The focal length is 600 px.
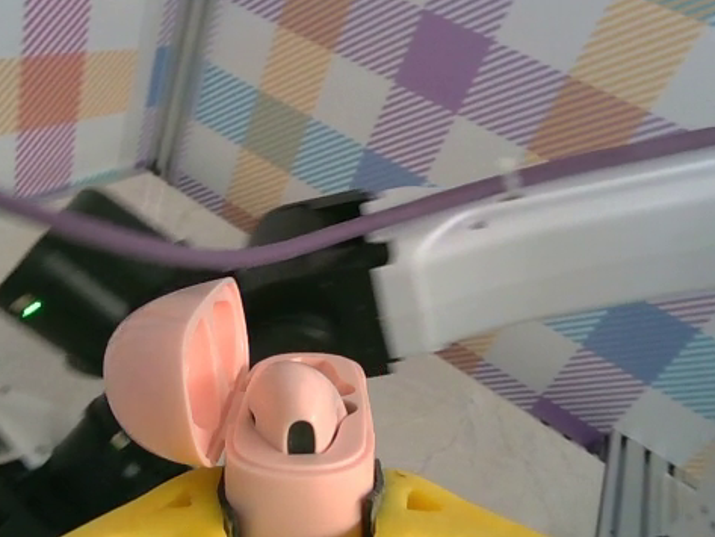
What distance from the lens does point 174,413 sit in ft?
0.255

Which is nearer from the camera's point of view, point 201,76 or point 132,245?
point 132,245

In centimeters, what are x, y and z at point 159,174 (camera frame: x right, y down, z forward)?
(-30.8, -14.6, 90.2)

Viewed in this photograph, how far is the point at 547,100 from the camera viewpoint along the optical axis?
674 mm

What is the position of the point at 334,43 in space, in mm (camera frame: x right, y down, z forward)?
(-29, -282, 751)

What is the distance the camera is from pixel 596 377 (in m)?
0.753

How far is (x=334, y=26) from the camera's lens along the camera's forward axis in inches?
29.29

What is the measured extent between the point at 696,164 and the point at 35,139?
0.686 m

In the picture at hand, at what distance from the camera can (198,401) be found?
8.1 centimetres

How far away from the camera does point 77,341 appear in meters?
0.242

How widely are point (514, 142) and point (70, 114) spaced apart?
53.6 cm

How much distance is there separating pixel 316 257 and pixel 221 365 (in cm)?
14.4

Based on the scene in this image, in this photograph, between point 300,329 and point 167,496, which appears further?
point 300,329

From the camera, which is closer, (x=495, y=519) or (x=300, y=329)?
(x=495, y=519)

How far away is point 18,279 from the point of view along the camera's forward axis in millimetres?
229

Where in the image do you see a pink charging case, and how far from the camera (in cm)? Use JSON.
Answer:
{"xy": [301, 512], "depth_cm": 7.0}

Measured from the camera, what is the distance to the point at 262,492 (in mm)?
70

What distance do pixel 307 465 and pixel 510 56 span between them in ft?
2.222
